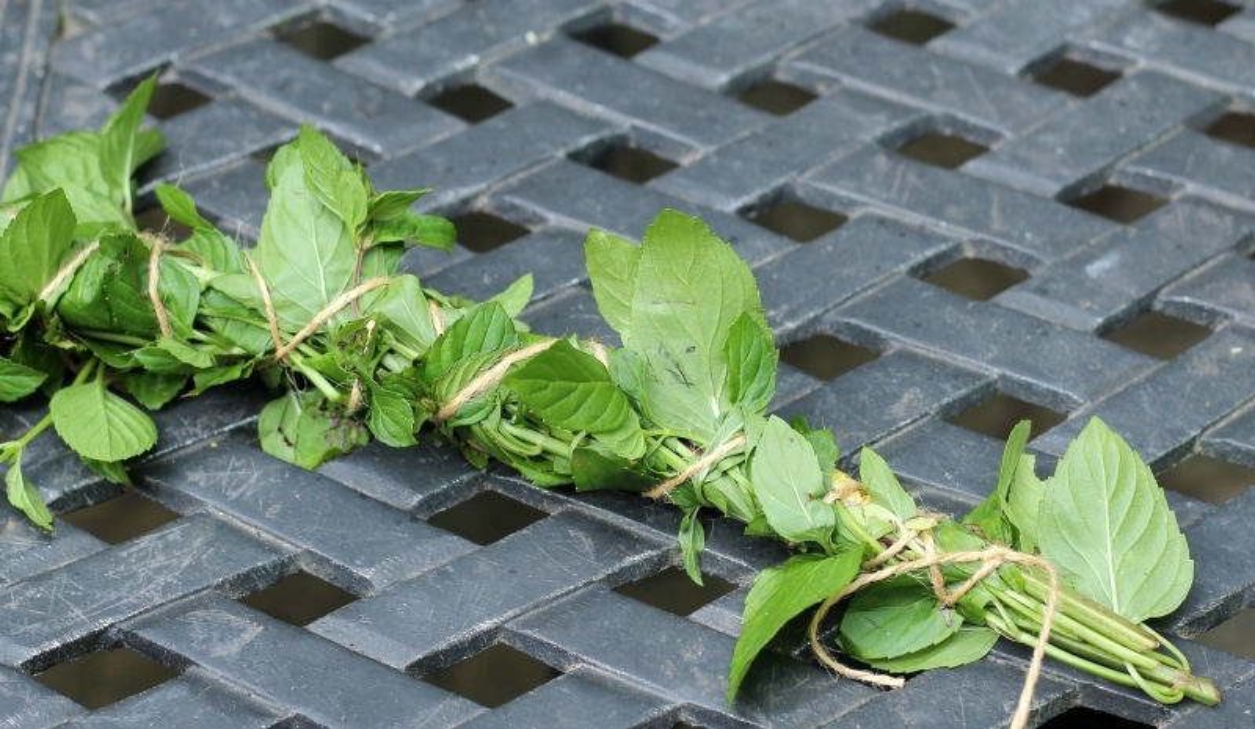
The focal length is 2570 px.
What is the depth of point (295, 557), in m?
0.73
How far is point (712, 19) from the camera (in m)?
0.95
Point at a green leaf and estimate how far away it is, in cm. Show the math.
Position in the image: (687, 320)
Opposite edges: (684, 433), (689, 217)
Apparent size = √((689 - 684)² + (433 - 217)²) = 216 px
Physical size ≈ 6.0 cm
Depth = focal length · physical size / apparent size = 2570 · 6.0 / 216 = 71.4 cm
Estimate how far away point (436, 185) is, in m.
0.86
